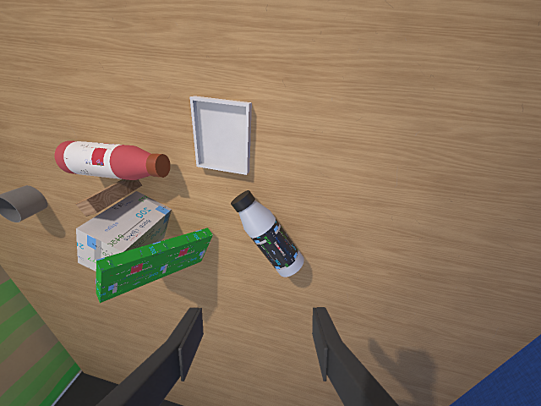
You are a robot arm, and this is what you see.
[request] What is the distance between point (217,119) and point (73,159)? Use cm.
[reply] 19.6 cm
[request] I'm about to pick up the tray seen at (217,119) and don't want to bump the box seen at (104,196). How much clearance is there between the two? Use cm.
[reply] 11.2 cm
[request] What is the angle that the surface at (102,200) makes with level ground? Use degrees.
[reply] 90°
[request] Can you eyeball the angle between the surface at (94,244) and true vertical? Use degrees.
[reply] 90°
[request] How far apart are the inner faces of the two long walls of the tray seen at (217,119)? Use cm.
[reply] 6.2 cm
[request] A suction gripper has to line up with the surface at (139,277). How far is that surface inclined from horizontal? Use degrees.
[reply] 58°
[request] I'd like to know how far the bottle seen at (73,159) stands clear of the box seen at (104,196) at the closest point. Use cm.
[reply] 0.4 cm
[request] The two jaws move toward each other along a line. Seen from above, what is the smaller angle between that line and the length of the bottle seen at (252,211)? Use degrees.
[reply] 57°
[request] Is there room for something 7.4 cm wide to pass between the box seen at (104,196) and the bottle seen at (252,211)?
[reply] yes
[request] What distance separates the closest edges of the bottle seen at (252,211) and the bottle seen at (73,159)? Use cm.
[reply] 9.4 cm
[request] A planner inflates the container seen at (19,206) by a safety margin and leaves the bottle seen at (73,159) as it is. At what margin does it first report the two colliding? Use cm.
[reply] 15.4 cm
